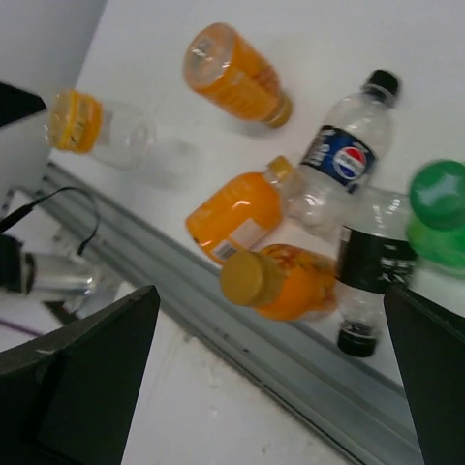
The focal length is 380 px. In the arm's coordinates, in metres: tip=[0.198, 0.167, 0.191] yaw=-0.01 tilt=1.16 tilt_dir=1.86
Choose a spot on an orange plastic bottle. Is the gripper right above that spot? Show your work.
Orange plastic bottle: pixel (243, 212)
Spot straight below the gripper: (409, 308)
Offset right in the picture ≈ -0.128 m
Offset up in the picture ≈ 0.090 m
Picture right, in the arm's axes = (cos(yaw), sin(yaw)) = (cos(-0.01), sin(-0.01)) = (1.000, -0.010)
Picture up, in the arm's axes = (-sin(yaw), cos(yaw)) = (0.010, 1.000)
Move = offset right * picture right + offset up * picture up = -0.128 * (1.000, -0.010) + 0.090 * (0.010, 1.000) = (-0.127, 0.091) m
New position = tip + move = (0.198, 0.167) + (-0.127, 0.091) = (0.071, 0.258) m
Length of the move = sqrt((-0.127)^2 + 0.091^2) = 0.156 m
Lined up (within 0.02 m)? 0.156 >= 0.02, so no
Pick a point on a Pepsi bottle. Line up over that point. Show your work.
Pepsi bottle: pixel (353, 139)
Spot straight below the gripper: (409, 308)
Offset right in the picture ≈ -0.020 m
Offset up in the picture ≈ 0.136 m
Picture right, in the arm's axes = (cos(yaw), sin(yaw)) = (cos(-0.01), sin(-0.01)) = (1.000, -0.010)
Picture up, in the arm's axes = (-sin(yaw), cos(yaw)) = (0.010, 1.000)
Move = offset right * picture right + offset up * picture up = -0.020 * (1.000, -0.010) + 0.136 * (0.010, 1.000) = (-0.019, 0.136) m
New position = tip + move = (0.198, 0.167) + (-0.019, 0.136) = (0.179, 0.303) m
Length of the move = sqrt((-0.019)^2 + 0.136^2) = 0.137 m
Lined up before moving (within 0.02 m)? 0.137 >= 0.02, so no
